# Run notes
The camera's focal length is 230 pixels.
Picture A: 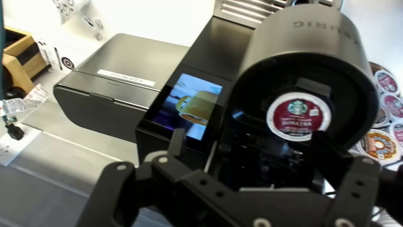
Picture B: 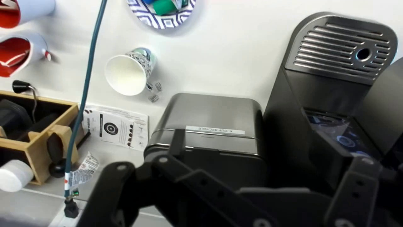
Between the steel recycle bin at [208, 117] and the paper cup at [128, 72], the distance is 0.196 meters.
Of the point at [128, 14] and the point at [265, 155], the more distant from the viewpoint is the point at [128, 14].
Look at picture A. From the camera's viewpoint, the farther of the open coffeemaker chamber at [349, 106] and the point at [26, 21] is the point at [26, 21].
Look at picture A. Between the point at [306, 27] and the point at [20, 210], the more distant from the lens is the point at [20, 210].
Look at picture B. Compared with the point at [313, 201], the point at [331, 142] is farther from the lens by 0.046 meters.
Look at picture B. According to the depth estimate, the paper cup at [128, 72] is 0.494 meters from the camera.
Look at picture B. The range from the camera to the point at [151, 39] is 0.546 meters.
